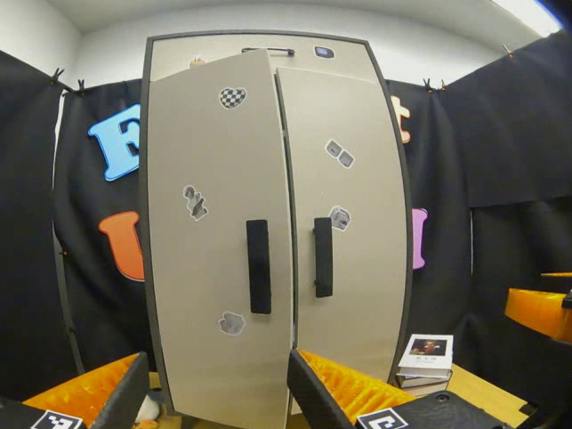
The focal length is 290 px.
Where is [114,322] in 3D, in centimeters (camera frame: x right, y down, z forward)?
(-66.7, 49.3, 90.1)

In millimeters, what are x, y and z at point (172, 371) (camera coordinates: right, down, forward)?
(-206, 348, 439)

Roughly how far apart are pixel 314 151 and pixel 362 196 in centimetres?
12.0

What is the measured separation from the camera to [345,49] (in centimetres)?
58.0

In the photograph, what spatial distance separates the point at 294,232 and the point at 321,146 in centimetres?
16.2

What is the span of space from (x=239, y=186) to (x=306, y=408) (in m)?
0.36

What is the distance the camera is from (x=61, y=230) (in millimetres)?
837

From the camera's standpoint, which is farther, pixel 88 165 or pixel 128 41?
pixel 128 41

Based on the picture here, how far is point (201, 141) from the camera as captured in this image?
0.44 metres

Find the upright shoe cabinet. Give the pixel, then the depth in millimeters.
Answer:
(273,219), 407 millimeters

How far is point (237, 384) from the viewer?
411mm

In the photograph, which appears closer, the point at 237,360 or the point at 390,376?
the point at 237,360

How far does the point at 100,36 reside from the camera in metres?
1.33

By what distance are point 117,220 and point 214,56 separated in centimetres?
77.1

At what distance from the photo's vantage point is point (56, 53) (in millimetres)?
1075

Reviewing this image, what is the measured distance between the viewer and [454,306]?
104.5cm

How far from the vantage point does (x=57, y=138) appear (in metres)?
0.85
